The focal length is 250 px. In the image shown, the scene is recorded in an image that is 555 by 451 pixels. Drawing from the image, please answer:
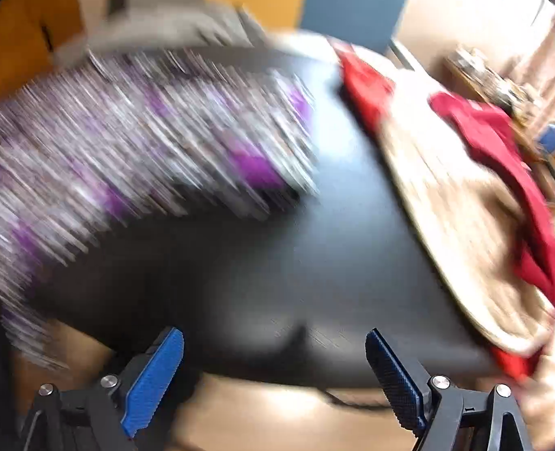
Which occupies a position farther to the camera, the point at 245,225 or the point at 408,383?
the point at 245,225

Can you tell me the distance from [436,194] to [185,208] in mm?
290

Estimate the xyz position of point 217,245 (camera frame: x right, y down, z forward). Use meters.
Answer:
(-0.051, 0.017, 0.208)

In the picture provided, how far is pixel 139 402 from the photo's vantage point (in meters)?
0.058

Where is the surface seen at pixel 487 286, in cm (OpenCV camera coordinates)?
(26.8, 6.7, 22.7)

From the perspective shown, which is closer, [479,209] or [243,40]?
[479,209]

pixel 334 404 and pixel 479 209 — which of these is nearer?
pixel 334 404

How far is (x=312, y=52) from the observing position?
1.406 feet

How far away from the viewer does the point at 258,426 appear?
0.145 meters

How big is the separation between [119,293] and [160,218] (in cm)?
7.6

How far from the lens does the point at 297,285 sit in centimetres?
20.4

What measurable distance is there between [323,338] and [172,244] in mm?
150

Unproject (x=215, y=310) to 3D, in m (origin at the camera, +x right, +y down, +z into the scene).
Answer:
(-0.049, 0.066, 0.184)

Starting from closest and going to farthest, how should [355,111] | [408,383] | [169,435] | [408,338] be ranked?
[408,383], [169,435], [408,338], [355,111]

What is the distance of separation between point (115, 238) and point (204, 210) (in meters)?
0.088

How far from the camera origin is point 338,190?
0.258 metres

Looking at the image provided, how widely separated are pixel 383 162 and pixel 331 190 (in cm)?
10.0

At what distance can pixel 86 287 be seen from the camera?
0.169m

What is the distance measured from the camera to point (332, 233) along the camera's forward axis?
233 mm

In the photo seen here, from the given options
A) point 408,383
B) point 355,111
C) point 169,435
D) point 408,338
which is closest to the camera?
point 408,383

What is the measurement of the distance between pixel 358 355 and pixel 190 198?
20.4 centimetres

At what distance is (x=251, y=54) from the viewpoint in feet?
1.264

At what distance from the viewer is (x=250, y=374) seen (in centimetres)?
16.5
